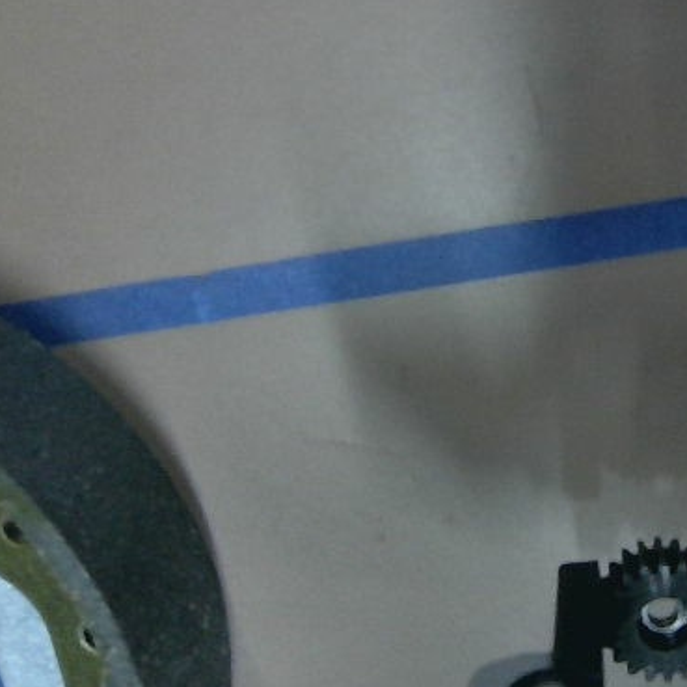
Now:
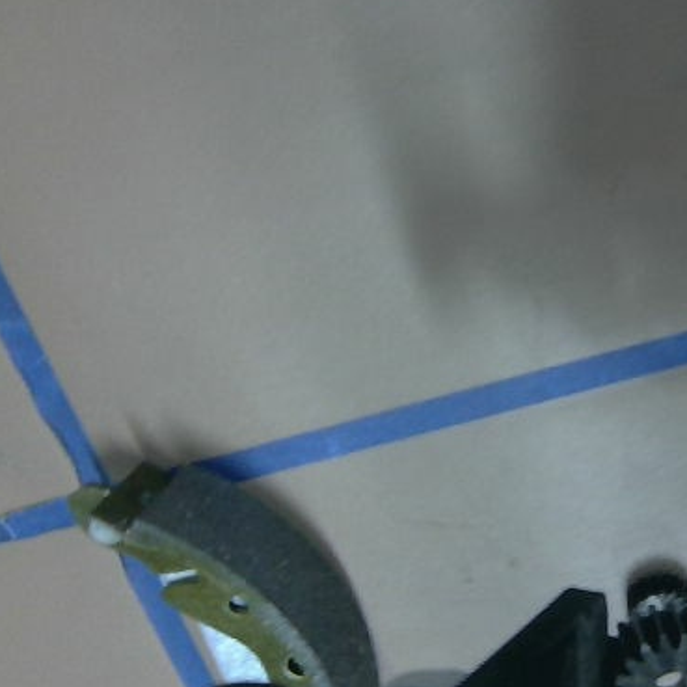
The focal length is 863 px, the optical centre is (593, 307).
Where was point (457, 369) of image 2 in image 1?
[399, 204]
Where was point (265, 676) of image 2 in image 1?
[50, 646]
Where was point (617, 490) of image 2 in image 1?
[619, 423]
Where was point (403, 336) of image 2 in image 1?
[322, 140]
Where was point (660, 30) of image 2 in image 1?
out of view
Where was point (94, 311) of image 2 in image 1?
out of view
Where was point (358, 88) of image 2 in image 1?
out of view
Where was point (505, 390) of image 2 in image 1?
[469, 246]
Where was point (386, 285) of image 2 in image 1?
[304, 55]
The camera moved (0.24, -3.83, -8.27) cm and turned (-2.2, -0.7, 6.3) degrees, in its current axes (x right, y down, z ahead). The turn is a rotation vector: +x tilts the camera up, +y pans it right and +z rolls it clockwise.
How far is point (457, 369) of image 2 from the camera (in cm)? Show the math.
Match in image 1: (399, 204)
Lens distortion: small
Corrected for the turn = (399, 204) rotated by (2.2, 0.7, -6.3) degrees = (397, 192)
Parallax in y = 192 - 369 = -177 px
Pixels from centre = 192 - 307 = -115 px
Depth = (focal length * move down - pixels from centre * move ahead) / parallax = (863 * (-3.83) - (-115) * (-8.27)) / (-177) = (-3305.29 - 951.05) / (-177) = -4256.34 / (-177) = 24.0 cm
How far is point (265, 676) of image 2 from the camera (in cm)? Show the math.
Match in image 1: (50, 646)
Lens distortion: small
Corrected for the turn = (50, 646) rotated by (2.2, 0.7, -6.3) degrees = (110, 661)
Parallax in x = 110 - 265 = -155 px
Pixels from centre = 110 - 593 = -483 px
Depth = (focal length * move right - pixels from centre * move ahead) / parallax = (863 * 0.24 - (-483) * (-8.27)) / (-155) = (207.12 - 3994.41) / (-155) = -3787.29 / (-155) = 24.4 cm
